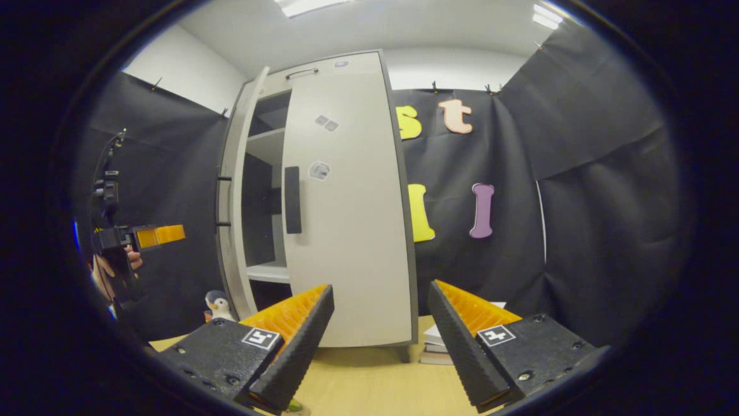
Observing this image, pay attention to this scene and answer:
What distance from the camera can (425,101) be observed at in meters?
1.035

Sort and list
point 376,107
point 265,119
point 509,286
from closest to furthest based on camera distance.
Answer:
point 376,107 < point 265,119 < point 509,286

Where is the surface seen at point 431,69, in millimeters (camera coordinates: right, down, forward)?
(442, -1144, 1111)

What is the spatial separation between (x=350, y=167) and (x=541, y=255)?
106.8cm

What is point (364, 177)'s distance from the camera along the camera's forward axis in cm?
44.2

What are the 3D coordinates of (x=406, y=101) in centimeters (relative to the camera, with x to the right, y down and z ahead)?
(21.3, -70.1, 102.7)

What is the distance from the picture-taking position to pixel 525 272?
792mm

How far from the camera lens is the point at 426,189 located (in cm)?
92.0

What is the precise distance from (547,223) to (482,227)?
37.2 centimetres

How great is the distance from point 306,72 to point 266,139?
0.283 metres

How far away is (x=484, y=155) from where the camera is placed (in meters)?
0.883

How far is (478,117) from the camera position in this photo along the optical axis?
36.53 inches

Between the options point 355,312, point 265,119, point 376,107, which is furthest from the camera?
point 265,119

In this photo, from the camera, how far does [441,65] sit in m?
1.113

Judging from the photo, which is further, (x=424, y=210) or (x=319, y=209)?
(x=424, y=210)

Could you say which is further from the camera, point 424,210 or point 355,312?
point 424,210

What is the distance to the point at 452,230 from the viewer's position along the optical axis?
881 mm

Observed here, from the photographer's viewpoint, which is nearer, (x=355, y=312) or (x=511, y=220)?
(x=355, y=312)

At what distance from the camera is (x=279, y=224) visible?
0.748 m

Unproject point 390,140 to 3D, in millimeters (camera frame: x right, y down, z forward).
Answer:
(49, -180, 449)

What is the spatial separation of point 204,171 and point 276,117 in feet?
1.732

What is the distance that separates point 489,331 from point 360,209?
1.245ft

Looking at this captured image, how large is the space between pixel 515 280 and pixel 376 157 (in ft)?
3.295
